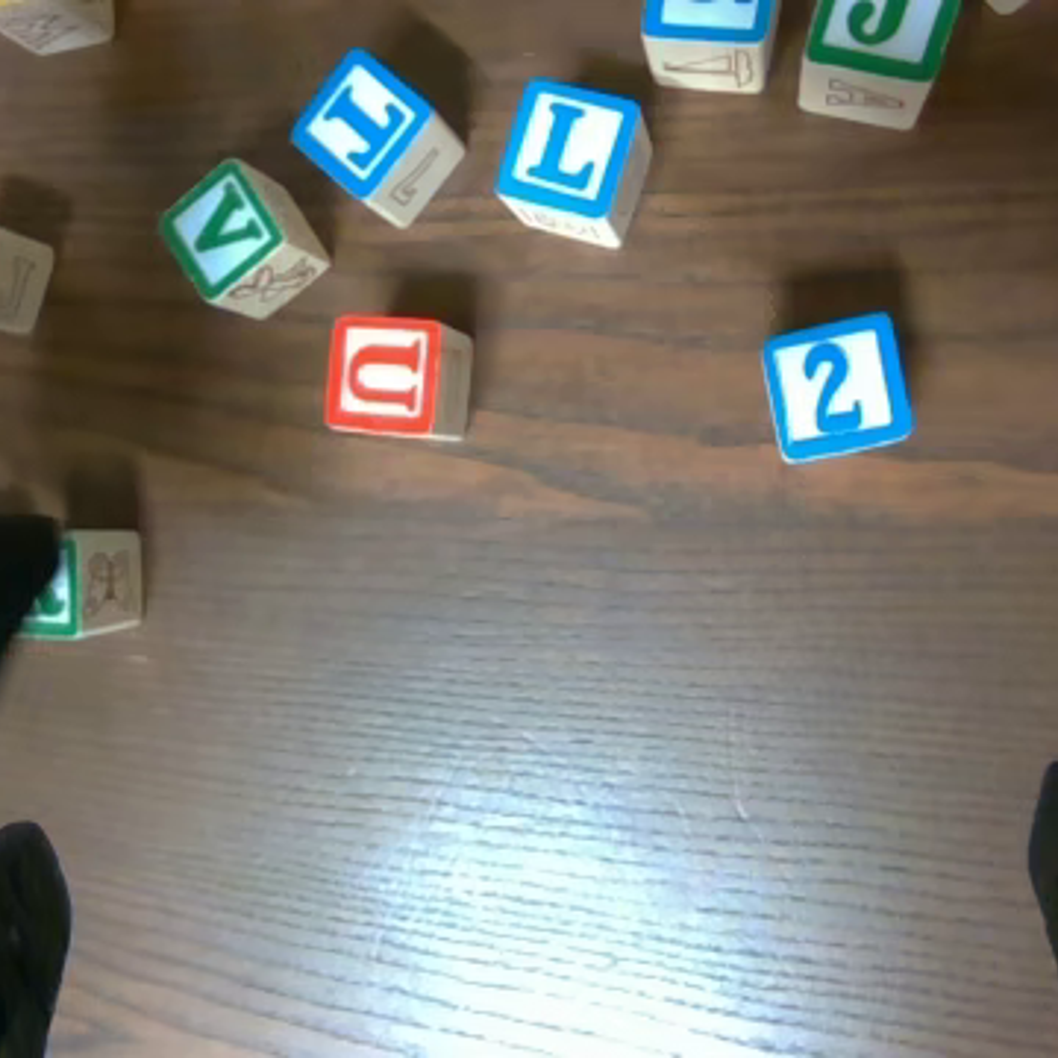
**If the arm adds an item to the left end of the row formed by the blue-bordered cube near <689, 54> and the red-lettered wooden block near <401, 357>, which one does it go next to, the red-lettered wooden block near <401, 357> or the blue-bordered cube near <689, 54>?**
the red-lettered wooden block

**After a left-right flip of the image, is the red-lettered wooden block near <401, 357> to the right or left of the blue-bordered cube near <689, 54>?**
right

